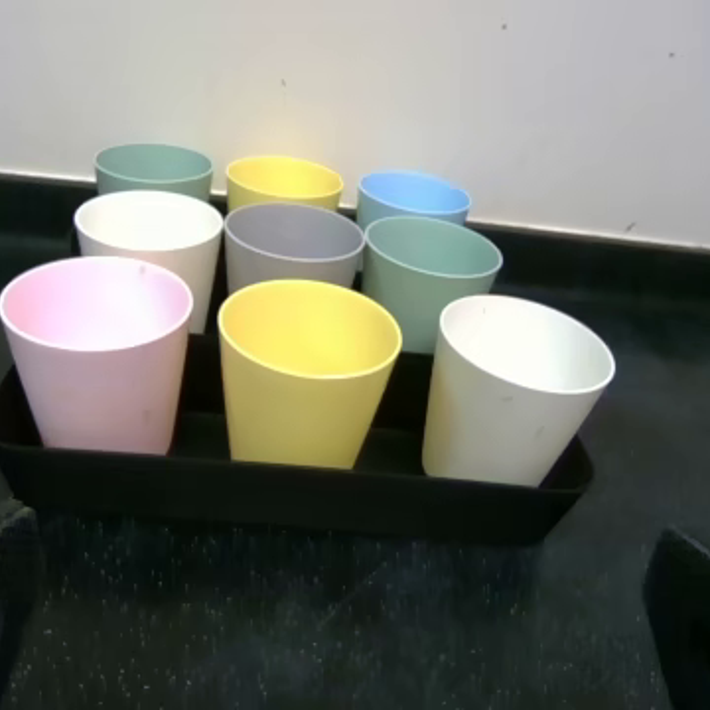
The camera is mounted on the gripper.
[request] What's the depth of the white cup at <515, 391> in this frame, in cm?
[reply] around 26 centimeters
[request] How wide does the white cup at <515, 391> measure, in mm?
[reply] around 69 millimeters
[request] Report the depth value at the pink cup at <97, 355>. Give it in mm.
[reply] around 234 millimeters
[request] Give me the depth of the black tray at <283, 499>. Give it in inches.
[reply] around 11 inches
